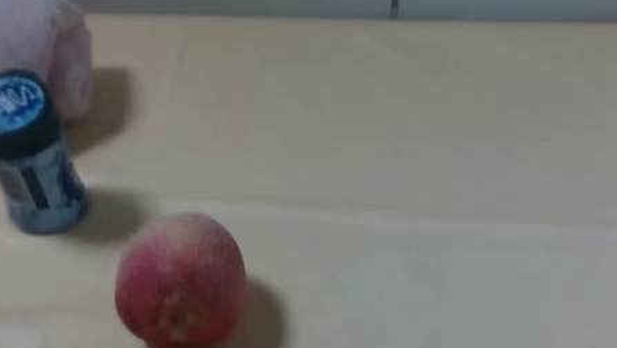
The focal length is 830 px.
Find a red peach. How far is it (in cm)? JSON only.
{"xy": [182, 281], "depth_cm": 41.4}
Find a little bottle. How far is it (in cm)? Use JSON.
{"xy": [25, 154], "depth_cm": 46.5}
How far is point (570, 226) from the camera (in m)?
0.515
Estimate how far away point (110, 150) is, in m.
0.568
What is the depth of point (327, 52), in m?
0.644
